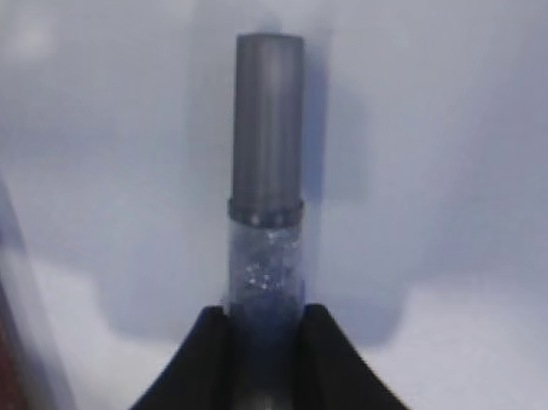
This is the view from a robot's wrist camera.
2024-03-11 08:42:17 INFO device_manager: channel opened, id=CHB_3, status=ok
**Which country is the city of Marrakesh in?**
Marrakesh is in Morocco.

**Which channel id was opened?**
The channel id that was opened is CHB_3.

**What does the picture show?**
It shows a slim cylindrical object, grey at one end and clear below, between the dark jaws of a gripper above a pale bluish surface.

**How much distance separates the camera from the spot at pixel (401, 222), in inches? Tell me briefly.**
Somewhere near 4.7 inches.

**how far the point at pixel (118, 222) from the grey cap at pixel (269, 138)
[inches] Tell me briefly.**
Looks like 1.6 inches.

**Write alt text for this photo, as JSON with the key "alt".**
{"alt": "Blurry close-up of a grey and clear cylindrical object between two dark gripper jaws, over a pale surface"}

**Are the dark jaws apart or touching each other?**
The dark jaws are apart, with the clear part of the object between them.

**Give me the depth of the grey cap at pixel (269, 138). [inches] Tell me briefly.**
Maybe 4.0 inches.

